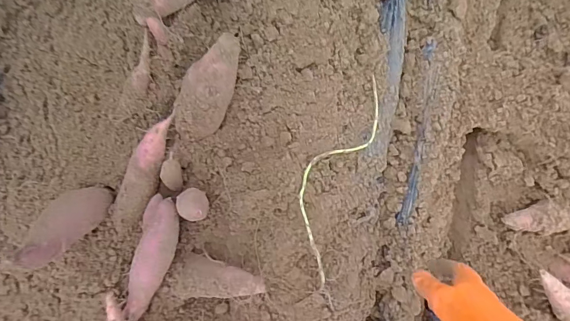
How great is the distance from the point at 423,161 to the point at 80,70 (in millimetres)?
652

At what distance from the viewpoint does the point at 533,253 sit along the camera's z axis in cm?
67.3

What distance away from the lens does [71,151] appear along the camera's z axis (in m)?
0.680

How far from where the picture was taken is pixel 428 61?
2.334 feet

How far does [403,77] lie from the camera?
72.3cm

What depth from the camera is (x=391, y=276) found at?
0.693 m

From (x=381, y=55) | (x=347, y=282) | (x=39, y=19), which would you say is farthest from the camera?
(x=39, y=19)

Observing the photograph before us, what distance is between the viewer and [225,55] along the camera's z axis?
54.1cm

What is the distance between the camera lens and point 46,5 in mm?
761

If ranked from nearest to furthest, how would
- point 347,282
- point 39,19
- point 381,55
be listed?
point 347,282 < point 381,55 < point 39,19

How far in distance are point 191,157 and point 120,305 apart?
26.1 centimetres

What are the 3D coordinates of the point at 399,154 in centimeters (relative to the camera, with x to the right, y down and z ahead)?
(22.0, -1.2, 72.0)

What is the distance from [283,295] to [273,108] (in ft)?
1.039

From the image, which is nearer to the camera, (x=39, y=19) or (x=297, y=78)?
(x=297, y=78)

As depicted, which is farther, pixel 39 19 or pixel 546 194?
pixel 39 19

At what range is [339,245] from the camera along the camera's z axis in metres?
0.644

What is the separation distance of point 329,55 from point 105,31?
0.393 m

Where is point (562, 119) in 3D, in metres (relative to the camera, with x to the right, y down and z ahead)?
(0.469, -0.070, 0.631)

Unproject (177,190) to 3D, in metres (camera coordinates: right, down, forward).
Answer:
(-0.185, 0.052, 0.643)

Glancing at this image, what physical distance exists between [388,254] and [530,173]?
29.0 centimetres

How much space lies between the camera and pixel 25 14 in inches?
30.51

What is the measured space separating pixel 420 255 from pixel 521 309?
0.201m
